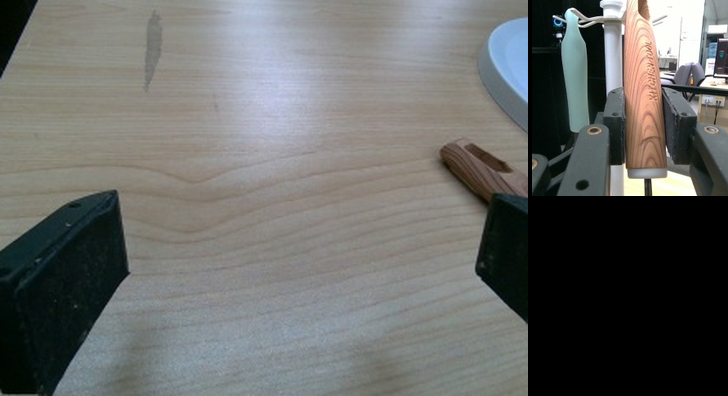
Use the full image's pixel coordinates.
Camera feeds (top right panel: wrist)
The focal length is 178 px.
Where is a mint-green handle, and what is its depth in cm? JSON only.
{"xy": [574, 68], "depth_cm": 17.6}
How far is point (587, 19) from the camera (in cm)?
17.3
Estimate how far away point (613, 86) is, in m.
0.200
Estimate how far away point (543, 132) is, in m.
1.326
